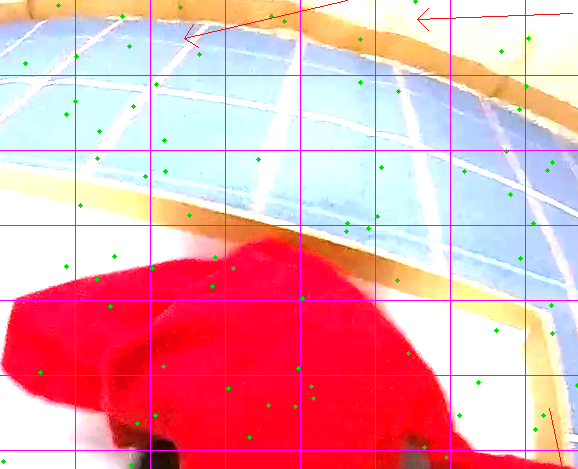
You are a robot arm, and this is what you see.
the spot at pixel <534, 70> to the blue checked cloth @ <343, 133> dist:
23.3 cm.
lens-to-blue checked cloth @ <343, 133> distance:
26.5 cm.
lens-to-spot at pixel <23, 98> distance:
25.0 cm.
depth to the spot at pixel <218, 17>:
37.4 cm.
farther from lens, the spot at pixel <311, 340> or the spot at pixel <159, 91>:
The spot at pixel <159, 91>.
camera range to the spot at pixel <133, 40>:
33.1 cm.
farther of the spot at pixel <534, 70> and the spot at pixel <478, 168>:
The spot at pixel <534, 70>.
